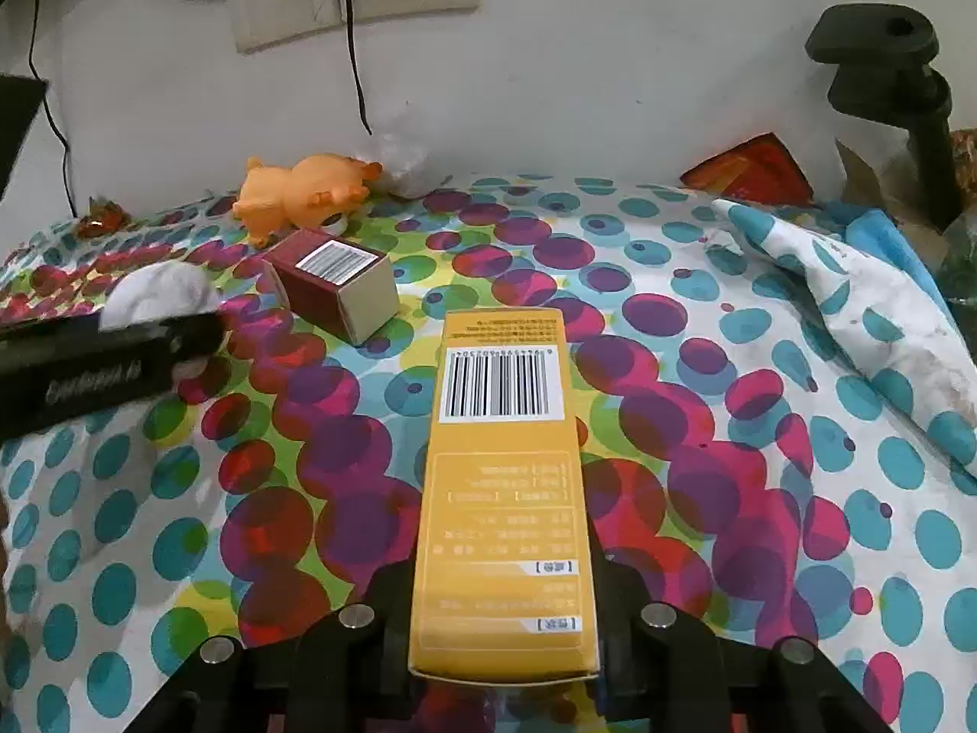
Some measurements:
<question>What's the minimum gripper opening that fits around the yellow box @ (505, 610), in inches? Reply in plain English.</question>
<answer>The physical width of the yellow box @ (505, 610) comes out to 1.2 inches.</answer>
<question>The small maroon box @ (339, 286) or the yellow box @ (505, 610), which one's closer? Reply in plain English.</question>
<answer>Of the yellow box @ (505, 610) and the small maroon box @ (339, 286), nearest the camera position is the yellow box.</answer>
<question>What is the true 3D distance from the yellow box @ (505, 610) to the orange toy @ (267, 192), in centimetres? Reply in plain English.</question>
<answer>distance from the yellow box @ (505, 610) to the orange toy @ (267, 192) is roughly 24.3 centimetres</answer>
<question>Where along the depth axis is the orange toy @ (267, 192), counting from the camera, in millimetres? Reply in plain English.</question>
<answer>The distance from the camera to the orange toy @ (267, 192) is 215 millimetres.</answer>
